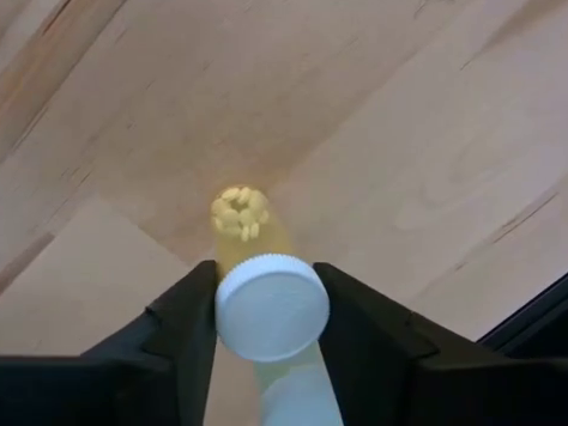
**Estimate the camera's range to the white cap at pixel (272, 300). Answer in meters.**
0.086 meters

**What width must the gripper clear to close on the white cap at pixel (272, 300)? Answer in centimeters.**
2.6 centimeters

